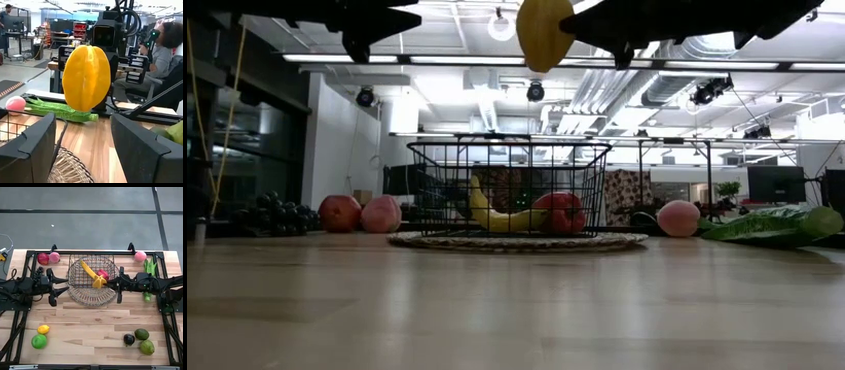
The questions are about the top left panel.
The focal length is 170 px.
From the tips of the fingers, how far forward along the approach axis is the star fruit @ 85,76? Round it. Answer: 6 cm.
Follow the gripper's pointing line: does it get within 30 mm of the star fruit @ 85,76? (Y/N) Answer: Y.
